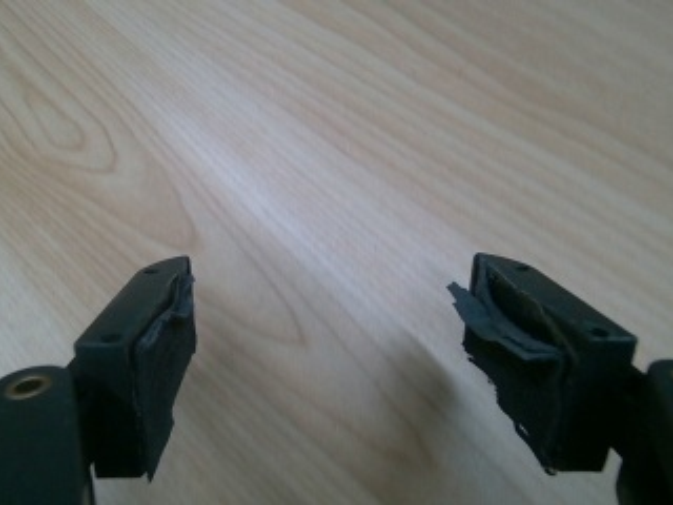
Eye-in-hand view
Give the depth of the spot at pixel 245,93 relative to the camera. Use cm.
Around 15.3 centimeters.
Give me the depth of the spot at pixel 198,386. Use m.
It's roughly 0.104 meters from the lens.
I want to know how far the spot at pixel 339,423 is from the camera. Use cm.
Around 10.5 centimeters.
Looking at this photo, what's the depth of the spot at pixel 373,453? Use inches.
Approximately 4.0 inches.
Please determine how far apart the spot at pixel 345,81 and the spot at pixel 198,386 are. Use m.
0.114 meters or so.
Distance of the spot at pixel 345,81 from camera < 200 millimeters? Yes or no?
Yes
